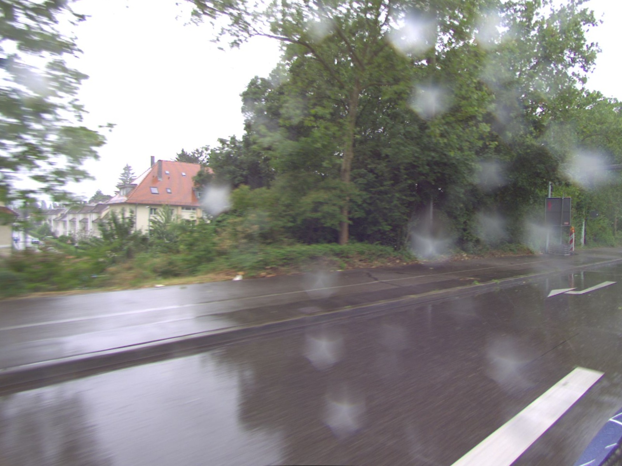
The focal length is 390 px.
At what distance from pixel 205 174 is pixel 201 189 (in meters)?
1.50

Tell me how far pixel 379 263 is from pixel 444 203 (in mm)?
5006

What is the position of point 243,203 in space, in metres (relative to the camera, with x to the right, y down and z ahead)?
(-2.01, -0.84, 11.46)

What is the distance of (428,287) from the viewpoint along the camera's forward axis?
9045 mm

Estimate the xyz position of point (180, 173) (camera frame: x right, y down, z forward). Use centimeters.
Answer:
(-1926, -854, 5698)

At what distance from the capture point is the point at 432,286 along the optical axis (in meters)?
9.15

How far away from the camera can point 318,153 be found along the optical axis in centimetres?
1287

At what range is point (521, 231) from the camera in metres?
23.6

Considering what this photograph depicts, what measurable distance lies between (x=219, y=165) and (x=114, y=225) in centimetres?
874

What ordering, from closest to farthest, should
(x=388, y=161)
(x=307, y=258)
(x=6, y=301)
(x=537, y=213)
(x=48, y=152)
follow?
(x=6, y=301) < (x=48, y=152) < (x=307, y=258) < (x=388, y=161) < (x=537, y=213)

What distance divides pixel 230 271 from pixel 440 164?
8.47 m

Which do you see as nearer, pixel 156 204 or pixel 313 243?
pixel 313 243

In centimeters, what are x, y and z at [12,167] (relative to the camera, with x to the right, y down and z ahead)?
(-589, -124, 762)

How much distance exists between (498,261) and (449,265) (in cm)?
351

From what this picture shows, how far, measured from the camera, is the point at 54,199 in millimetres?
7434

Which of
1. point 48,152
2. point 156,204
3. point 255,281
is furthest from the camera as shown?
point 156,204

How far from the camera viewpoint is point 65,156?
7441 millimetres

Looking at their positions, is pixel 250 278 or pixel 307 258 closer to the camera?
pixel 250 278

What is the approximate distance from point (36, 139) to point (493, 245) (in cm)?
2010

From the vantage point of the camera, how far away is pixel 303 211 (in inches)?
473

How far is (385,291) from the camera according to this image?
850 cm

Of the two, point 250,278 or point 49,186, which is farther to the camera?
point 250,278

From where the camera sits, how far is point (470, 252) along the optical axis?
1758 centimetres
